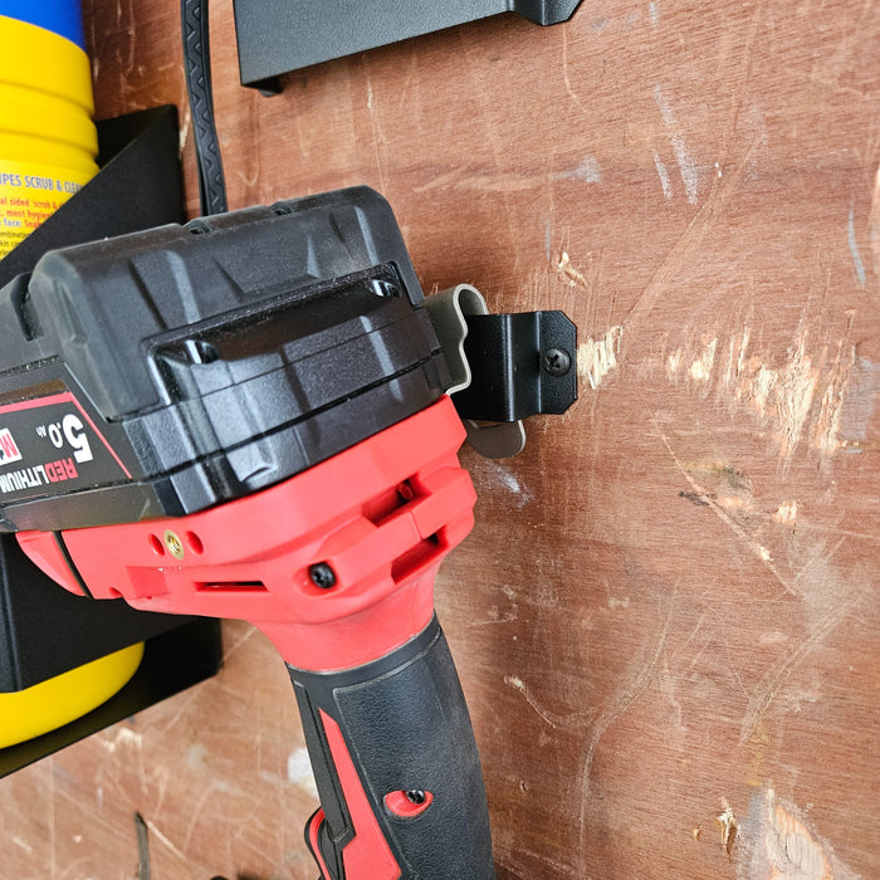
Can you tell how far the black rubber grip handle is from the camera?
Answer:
333 mm
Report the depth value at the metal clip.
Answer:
360 mm
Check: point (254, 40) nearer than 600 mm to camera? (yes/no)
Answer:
Yes
